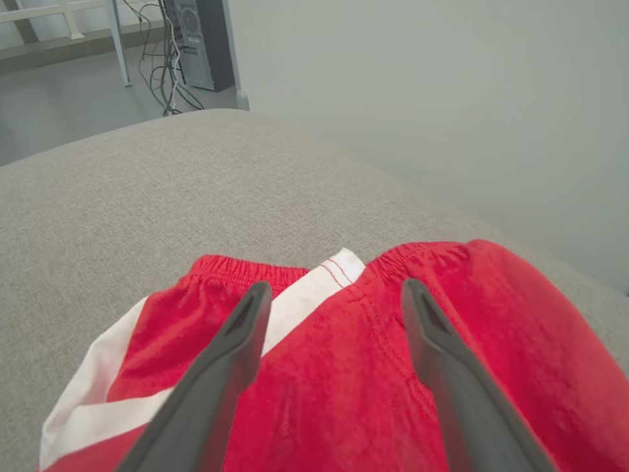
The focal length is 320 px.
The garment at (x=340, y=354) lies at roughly 0.14 metres from the camera.
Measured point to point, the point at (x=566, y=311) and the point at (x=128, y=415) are 0.19 metres apart.
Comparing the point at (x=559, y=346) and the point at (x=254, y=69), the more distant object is the point at (x=254, y=69).
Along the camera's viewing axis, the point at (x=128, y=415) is 0.12 metres out.
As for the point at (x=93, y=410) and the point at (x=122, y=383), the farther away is the point at (x=122, y=383).
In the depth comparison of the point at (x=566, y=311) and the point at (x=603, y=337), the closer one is the point at (x=566, y=311).
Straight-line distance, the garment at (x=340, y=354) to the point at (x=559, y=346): 0.10 metres.
